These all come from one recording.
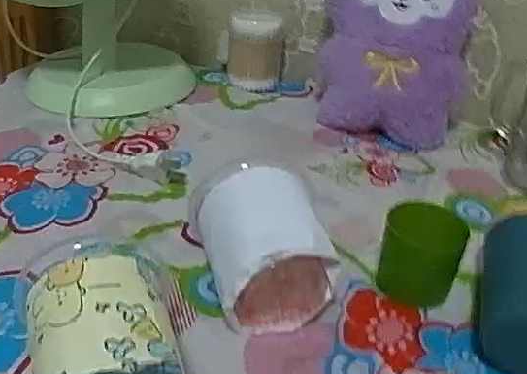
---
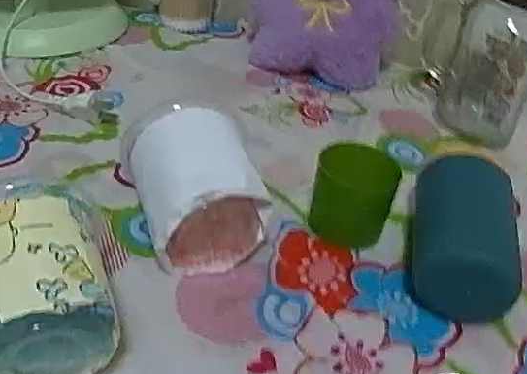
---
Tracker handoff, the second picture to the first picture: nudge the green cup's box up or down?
down
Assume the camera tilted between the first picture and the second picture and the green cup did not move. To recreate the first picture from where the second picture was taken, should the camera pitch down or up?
up
